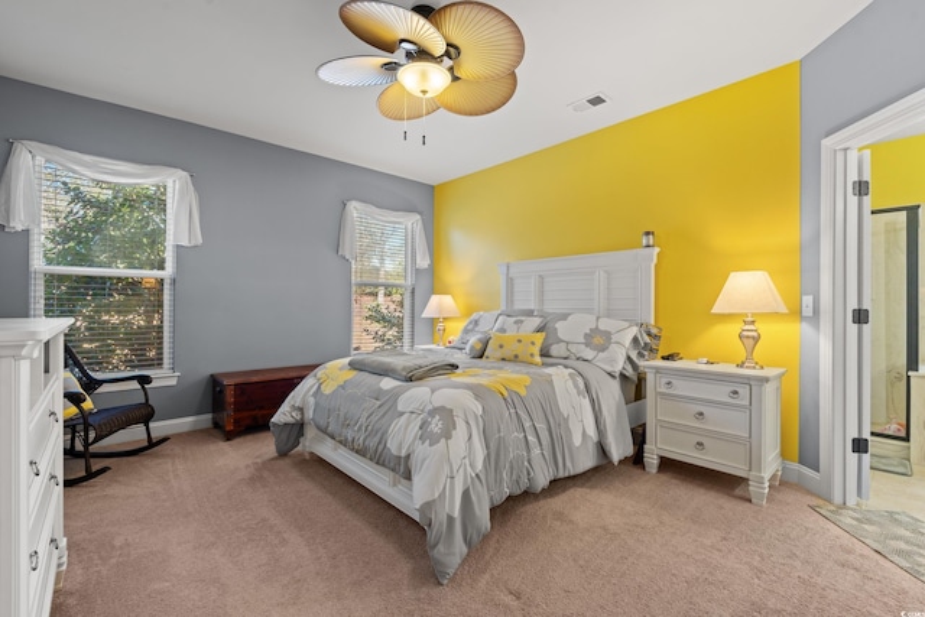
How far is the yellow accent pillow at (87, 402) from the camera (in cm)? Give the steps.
Endpoints: (64, 369), (79, 414)
Physical size ~ 30.7 cm
Apparent size = sqrt((79 - 64)**2 + (414 - 369)**2) = 47 px
Focal length ~ 430 px
Distance = focal length * physical size / apparent size = 430 * 30.7 / 47 = 280.9 cm
